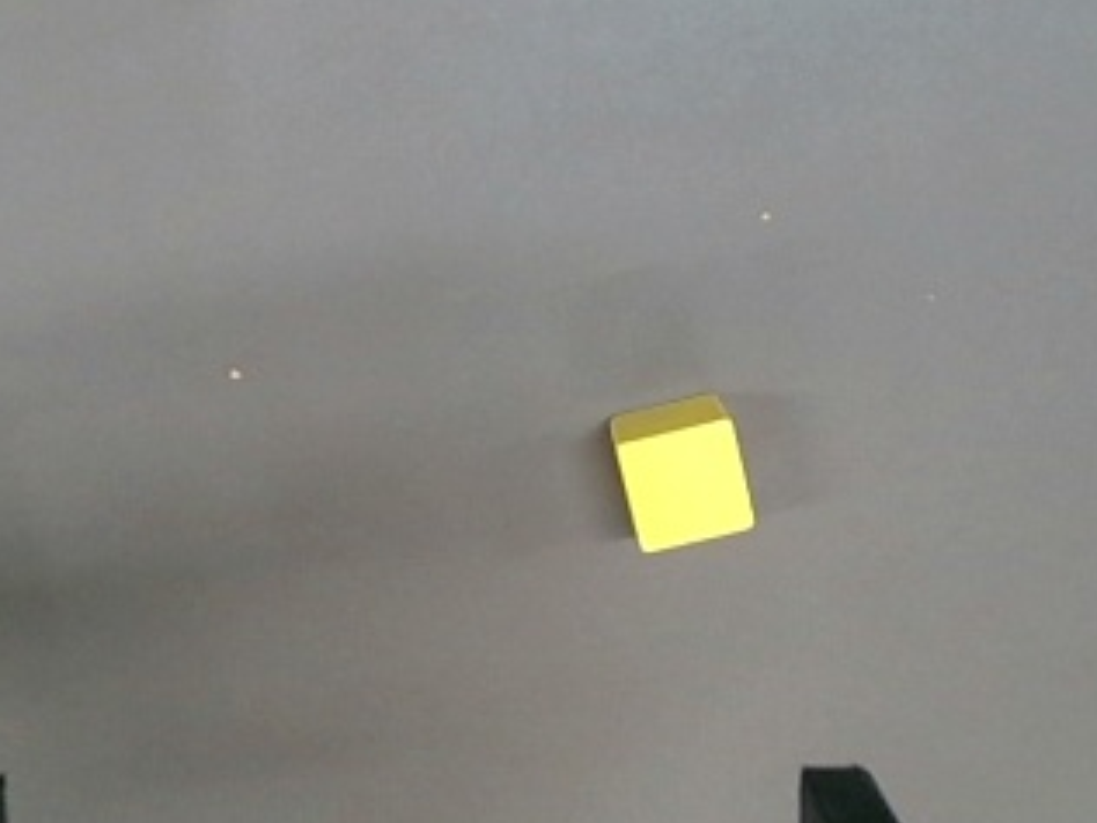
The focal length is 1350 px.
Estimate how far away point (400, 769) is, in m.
0.634
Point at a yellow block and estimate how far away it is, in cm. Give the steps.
Pixel: (682, 474)
Endpoints: (665, 403), (699, 541)
Apparent size = √((699 - 665)² + (541 - 403)²) = 142 px
Actual size ≈ 6.0 cm
Distance = focal length · actual size / apparent size = 1350 · 6.0 / 142 = 57.0 cm
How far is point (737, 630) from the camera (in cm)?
61.8
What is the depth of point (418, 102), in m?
0.581
